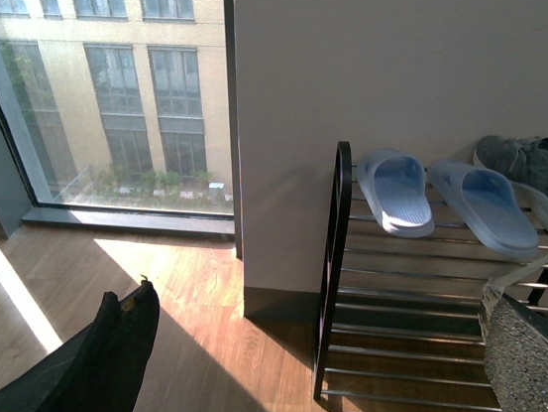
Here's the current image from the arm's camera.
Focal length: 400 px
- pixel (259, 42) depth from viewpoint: 0.588m
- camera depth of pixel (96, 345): 0.074m
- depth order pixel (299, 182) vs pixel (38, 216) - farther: Pixel (38, 216)
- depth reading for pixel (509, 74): 0.565m
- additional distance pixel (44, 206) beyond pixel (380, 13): 0.877m
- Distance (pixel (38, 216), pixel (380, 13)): 1.314m
